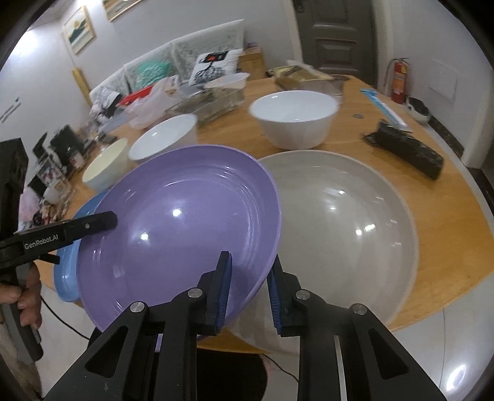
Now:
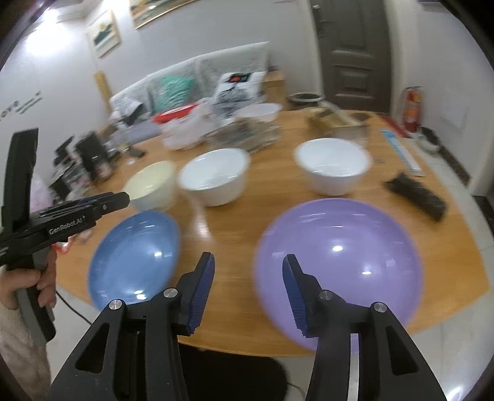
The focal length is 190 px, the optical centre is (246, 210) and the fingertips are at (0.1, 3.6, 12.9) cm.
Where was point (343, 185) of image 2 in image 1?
[308, 134]
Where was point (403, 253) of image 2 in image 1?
[394, 215]
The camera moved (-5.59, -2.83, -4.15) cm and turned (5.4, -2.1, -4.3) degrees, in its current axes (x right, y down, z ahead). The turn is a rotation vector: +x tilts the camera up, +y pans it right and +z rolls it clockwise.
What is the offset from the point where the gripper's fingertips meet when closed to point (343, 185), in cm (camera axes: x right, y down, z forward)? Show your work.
Match in image 1: (308, 134)
Lens distortion: too large to triangulate
Depth ≈ 24.8 cm
Right of the camera ≈ 14.1 cm
Down from the camera ≈ -3.5 cm
From the fingertips = (right, down, depth) − fingertips = (14.1, -3.5, 24.8) − (0.1, 3.6, 12.9) = (14.0, -7.1, 11.9) cm
Is that point where the fingertips would close? no
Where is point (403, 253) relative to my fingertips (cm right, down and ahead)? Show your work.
Match in image 1: (394, 215)
Lens distortion: too large to triangulate
Depth ≈ 17.3 cm
Right of the camera ≈ 19.7 cm
Down from the camera ≈ 5.4 cm
From the fingertips = (right, down, depth) − fingertips = (19.7, 5.4, 17.3) − (0.1, 3.6, 12.9) = (19.6, 1.8, 4.4) cm
Is that point where the fingertips would close? no
